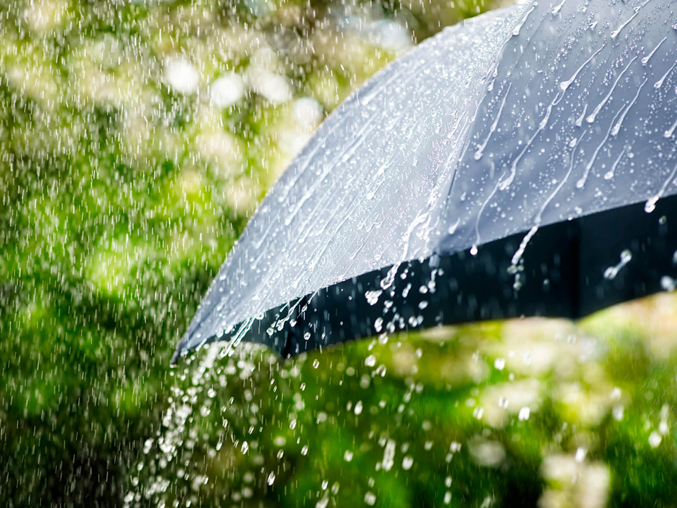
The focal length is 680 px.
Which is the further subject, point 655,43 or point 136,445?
point 136,445

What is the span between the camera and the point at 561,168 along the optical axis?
1.01m

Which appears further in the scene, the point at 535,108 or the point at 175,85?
the point at 175,85

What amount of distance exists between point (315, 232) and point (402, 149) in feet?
0.73

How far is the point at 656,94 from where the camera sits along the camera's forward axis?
1050 millimetres

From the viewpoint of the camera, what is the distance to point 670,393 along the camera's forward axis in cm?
355

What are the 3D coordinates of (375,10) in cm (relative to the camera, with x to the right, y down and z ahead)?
(23, -152, 426)

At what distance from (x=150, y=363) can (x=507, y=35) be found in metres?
3.04

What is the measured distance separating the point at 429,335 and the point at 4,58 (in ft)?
9.38

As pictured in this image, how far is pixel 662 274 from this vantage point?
1.82m

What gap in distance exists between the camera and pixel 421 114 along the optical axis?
4.26ft

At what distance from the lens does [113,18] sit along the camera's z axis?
13.1 ft

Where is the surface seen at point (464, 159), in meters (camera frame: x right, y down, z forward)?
(0.19, -0.14, 1.04)

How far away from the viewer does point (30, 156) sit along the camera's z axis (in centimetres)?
382

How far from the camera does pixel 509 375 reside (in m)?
3.59

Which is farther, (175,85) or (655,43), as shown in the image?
(175,85)

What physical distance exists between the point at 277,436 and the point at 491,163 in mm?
2944

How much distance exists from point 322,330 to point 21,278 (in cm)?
237

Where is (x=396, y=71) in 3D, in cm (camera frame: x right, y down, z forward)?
(14, -45, 167)

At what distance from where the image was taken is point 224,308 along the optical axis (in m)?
1.42

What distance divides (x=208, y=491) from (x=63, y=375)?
1121 millimetres
